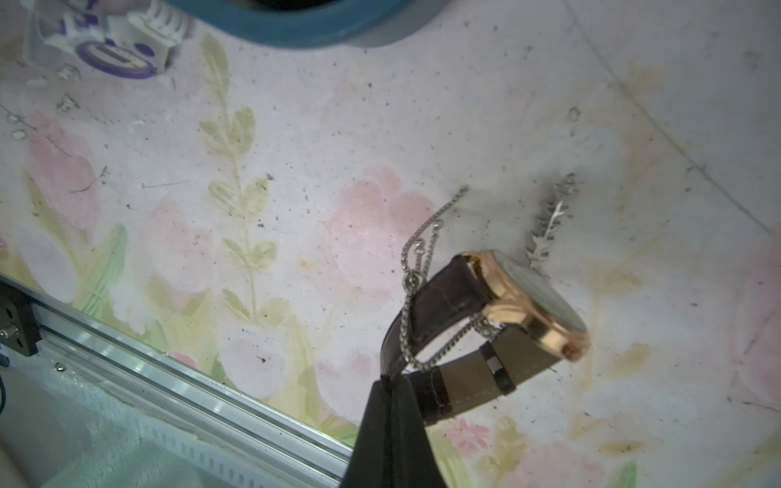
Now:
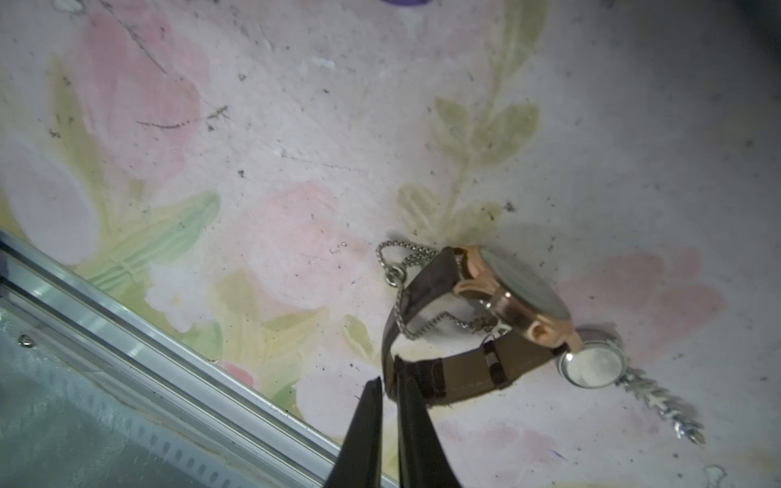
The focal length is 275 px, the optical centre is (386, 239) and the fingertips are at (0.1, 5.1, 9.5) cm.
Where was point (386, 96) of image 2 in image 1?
[175, 130]
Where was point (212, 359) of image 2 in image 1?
[165, 351]
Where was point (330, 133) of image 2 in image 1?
[159, 164]
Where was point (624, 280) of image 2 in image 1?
[361, 206]
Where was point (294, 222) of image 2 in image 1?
[166, 230]
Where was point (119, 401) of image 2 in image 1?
[122, 402]
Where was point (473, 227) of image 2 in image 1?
[258, 198]
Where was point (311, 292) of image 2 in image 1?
[196, 278]
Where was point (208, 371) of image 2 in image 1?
[166, 362]
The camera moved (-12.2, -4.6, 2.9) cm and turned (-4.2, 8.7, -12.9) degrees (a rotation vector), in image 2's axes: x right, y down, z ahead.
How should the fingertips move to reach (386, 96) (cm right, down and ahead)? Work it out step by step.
Same point in image 1: (175, 130)
Lens distortion: small
Without the rotation = (175, 130) rotated by (4.2, -8.7, 12.9) degrees = (128, 30)
Shift in x = 128 - 386 = -258 px
Pixels from centre = 128 - 386 = -258 px
Depth = (focal length * move right - pixels from centre * move ahead) / shift = (275 * (-12.2) - (-258) * 2.9) / (-258) = (-3355 - (-748.2)) / (-258) = -2606.8 / (-258) = 10.1 cm
Right of the camera ~ 0.0 cm
Down from the camera ~ -4.9 cm
From the fingertips = (right, down, depth) - fingertips = (0.0, -4.9, 10.1) - (0.1, 5.1, 9.5) = (-0.1, -10.0, 0.6) cm
Is that point where the fingertips would close? no
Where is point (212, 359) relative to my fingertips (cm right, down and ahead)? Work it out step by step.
Same point in image 1: (165, 351)
Lens distortion: small
Without the rotation = (165, 351) rotated by (4.2, -8.7, 12.9) degrees = (71, 280)
Shift in x = 71 - 212 = -141 px
Pixels from centre = 71 - 386 = -315 px
Depth = (focal length * move right - pixels from centre * move ahead) / shift = (275 * (-12.2) - (-315) * 2.9) / (-141) = (-3355 - (-913.5)) / (-141) = -2441.5 / (-141) = 17.3 cm
Right of the camera ~ -11.0 cm
Down from the camera ~ 7.1 cm
From the fingertips = (right, down, depth) - fingertips = (-11.0, 7.1, 17.3) - (0.1, 5.1, 9.5) = (-11.1, 2.0, 7.8) cm
Is that point where the fingertips would close? no
